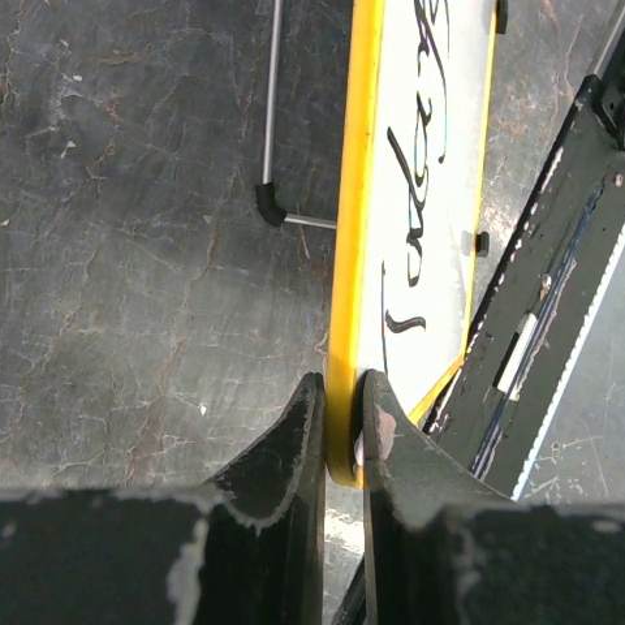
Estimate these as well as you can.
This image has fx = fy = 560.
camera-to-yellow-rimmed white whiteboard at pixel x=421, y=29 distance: 0.164m.
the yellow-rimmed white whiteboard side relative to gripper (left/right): Right.
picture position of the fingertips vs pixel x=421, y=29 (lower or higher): Lower.
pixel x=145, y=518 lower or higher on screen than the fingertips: Lower.
